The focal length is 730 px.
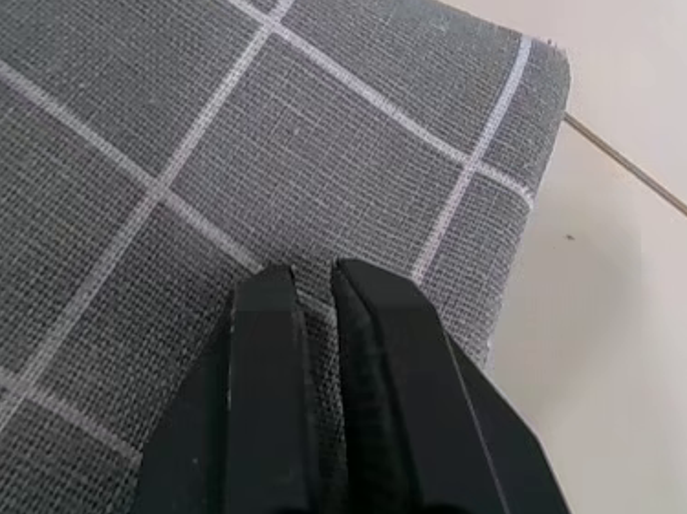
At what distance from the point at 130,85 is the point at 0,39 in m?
0.018

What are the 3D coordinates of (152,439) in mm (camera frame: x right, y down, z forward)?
(-17, 16, 64)

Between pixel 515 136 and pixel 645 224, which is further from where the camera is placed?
pixel 645 224

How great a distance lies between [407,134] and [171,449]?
7.1 cm

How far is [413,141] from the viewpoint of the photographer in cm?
11.8

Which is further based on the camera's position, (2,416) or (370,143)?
(370,143)

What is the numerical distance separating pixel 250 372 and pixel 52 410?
0.025 meters

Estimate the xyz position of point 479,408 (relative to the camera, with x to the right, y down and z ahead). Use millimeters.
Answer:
(13, 14, 71)

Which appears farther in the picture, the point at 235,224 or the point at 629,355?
the point at 629,355

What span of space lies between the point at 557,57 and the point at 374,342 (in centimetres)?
8.7

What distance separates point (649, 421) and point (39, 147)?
11.5 cm

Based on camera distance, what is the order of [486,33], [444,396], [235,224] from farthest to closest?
[486,33], [235,224], [444,396]

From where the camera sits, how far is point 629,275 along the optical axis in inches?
6.46

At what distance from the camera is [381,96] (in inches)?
4.68

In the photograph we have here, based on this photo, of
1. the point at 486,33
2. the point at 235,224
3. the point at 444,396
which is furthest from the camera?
the point at 486,33

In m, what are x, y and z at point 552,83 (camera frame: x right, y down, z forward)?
(0.038, -0.032, 0.135)

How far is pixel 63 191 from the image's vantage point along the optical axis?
3.47 inches

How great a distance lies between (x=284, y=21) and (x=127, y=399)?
0.067 meters

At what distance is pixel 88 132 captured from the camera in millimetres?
93

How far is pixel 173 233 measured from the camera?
94 millimetres

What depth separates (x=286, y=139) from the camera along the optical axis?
0.354ft

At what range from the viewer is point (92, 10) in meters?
0.101

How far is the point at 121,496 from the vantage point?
7.6 cm
